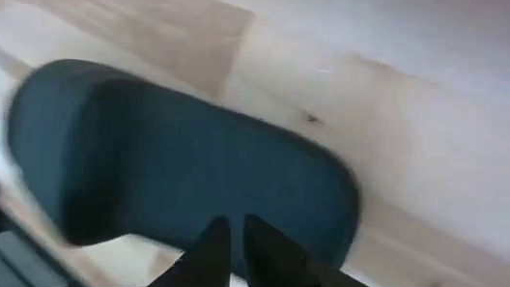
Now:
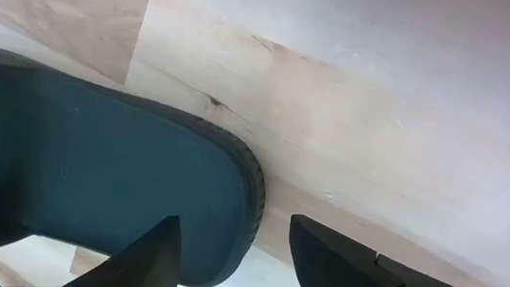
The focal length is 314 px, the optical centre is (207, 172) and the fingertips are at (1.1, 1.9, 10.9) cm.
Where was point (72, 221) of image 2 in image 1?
[165, 223]
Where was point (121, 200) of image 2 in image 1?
[214, 206]
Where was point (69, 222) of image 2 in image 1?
[158, 224]
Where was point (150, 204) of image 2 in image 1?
[243, 212]
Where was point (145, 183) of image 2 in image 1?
[240, 192]
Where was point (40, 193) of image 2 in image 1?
[138, 195]
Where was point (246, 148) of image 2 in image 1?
[346, 164]
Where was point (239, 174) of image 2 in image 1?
[339, 189]
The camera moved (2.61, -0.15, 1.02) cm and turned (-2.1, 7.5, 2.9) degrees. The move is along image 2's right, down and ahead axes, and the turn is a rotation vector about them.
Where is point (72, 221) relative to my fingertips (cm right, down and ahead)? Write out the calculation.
In image 1: (165, 223)
Lens distortion: small
With the camera's turn undone = (165, 223) rotated by (2.1, -7.5, -2.9) degrees = (125, 216)
Disparity in x = 125 - 72 = 53 px
Pixels from centre = 125 - 207 = -82 px
Depth = (focal length * move right - pixels from centre * move ahead) / disparity = (314 * 2.61 - (-82) * 1.02) / 53 = (819.54 - (-83.64)) / 53 = 903.18 / 53 = 17.0 cm
Right of the camera = (x - centre x) * depth / focal length = (72 - 207) * 17.0 / 314 = -7.3 cm
Down from the camera = (y - centre y) * depth / focal length = (221 - 172) * 17.0 / 314 = 2.7 cm
From the fingertips = (right, down, depth) - fingertips = (-7.3, 2.7, 17.0) - (1.1, 1.9, 10.9) = (-8.4, 0.8, 6.1) cm
Would the fingertips close on that exact spot? no
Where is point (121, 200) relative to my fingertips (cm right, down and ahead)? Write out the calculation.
In image 1: (214, 206)
Lens distortion: small
With the camera's turn undone = (214, 206) rotated by (2.1, -7.5, -2.9) degrees = (174, 195)
Disparity in x = 174 - 121 = 53 px
Pixels from centre = 174 - 207 = -33 px
Depth = (focal length * move right - pixels from centre * move ahead) / disparity = (314 * 2.61 - (-33) * 1.02) / 53 = (819.54 - (-33.66)) / 53 = 853.2 / 53 = 16.1 cm
Right of the camera = (x - centre x) * depth / focal length = (121 - 207) * 16.1 / 314 = -4.4 cm
Down from the camera = (y - centre y) * depth / focal length = (200 - 172) * 16.1 / 314 = 1.4 cm
From the fingertips = (right, down, depth) - fingertips = (-4.4, 1.4, 16.1) - (1.1, 1.9, 10.9) = (-5.5, -0.5, 5.2) cm
Would the fingertips close on that exact spot? no
